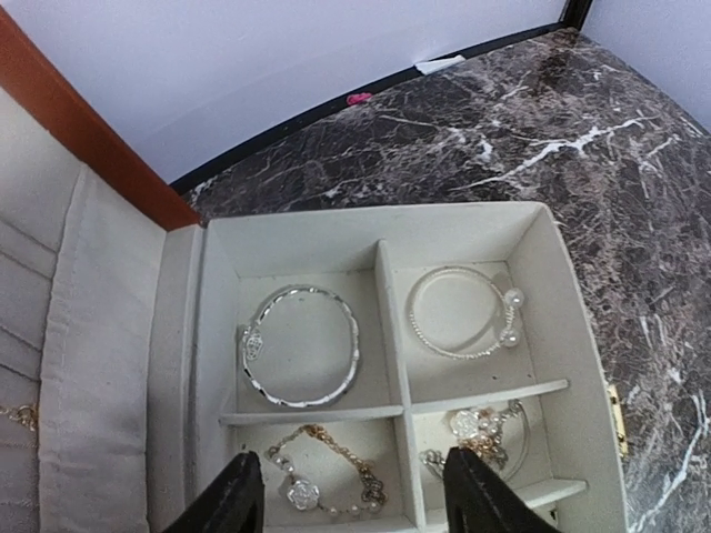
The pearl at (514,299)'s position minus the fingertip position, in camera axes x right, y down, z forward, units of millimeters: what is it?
(90, -37, 103)
